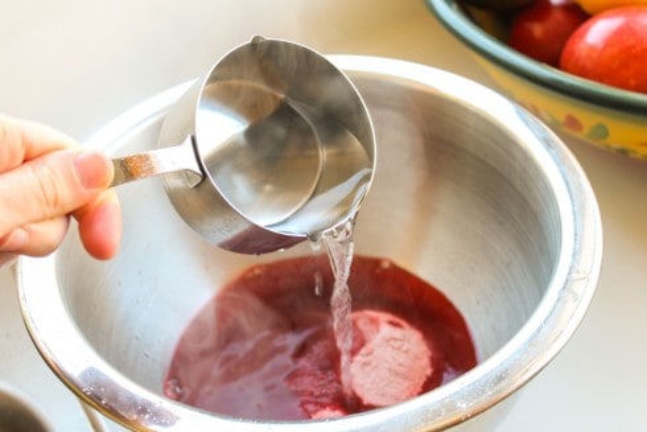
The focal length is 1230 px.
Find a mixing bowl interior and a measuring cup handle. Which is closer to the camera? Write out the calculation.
Mixing bowl interior: pixel (406, 218), depth ≈ 63.0 cm
Measuring cup handle: pixel (159, 164), depth ≈ 48.6 cm
Comparison: 48.6 < 63.0
Answer: measuring cup handle
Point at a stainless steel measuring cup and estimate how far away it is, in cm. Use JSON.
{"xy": [264, 148], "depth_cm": 56.1}
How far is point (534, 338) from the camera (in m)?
0.467
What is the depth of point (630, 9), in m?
0.608
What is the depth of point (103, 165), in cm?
45.2
